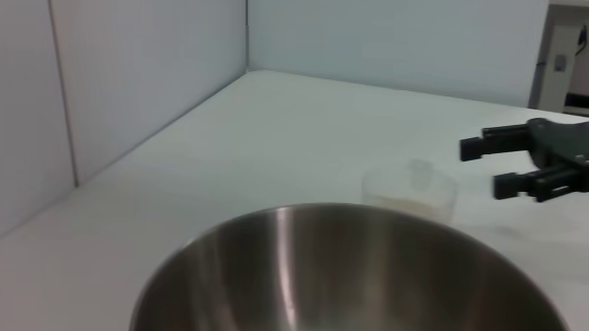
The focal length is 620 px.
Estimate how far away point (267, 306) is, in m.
0.423
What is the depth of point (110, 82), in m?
0.637
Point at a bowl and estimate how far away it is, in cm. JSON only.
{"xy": [312, 293], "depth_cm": 43.2}
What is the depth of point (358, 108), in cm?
80.6
